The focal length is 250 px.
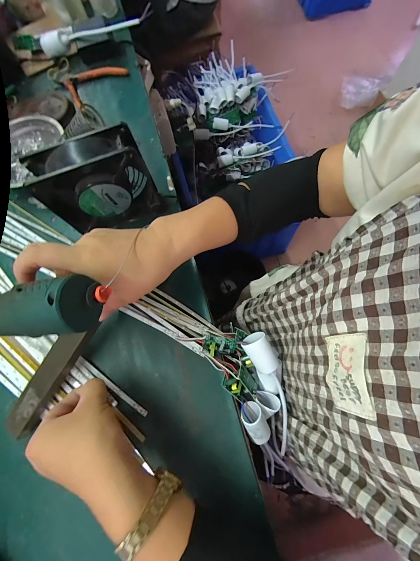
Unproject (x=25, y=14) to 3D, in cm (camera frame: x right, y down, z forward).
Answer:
(-37.0, -53.2, 49.5)

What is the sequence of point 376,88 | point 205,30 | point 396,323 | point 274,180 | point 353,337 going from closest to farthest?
point 396,323
point 353,337
point 274,180
point 205,30
point 376,88

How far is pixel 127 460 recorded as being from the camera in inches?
8.15

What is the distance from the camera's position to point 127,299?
0.240 meters

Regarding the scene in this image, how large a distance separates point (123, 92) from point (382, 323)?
521mm

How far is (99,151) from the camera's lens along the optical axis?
0.252 m

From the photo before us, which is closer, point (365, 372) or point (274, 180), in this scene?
point (365, 372)

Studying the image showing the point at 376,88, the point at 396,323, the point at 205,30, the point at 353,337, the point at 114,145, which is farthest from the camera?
the point at 376,88

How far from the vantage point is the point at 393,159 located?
20.0 centimetres

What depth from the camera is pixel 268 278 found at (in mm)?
505

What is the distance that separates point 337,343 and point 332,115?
1682 millimetres

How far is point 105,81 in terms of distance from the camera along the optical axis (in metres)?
0.444

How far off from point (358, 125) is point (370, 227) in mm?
99

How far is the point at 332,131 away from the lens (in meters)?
1.434

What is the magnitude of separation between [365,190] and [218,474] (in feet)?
1.093

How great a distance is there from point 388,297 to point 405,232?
0.048 metres

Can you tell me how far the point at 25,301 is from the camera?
6.51 inches

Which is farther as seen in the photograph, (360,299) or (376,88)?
(376,88)

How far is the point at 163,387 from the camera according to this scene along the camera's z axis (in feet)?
0.984

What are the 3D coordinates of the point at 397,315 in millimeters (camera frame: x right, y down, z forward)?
(129, 24, 171)

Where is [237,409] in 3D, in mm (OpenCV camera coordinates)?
(32, 151, 289)

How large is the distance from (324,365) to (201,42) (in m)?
1.226

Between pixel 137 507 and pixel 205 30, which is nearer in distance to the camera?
pixel 137 507
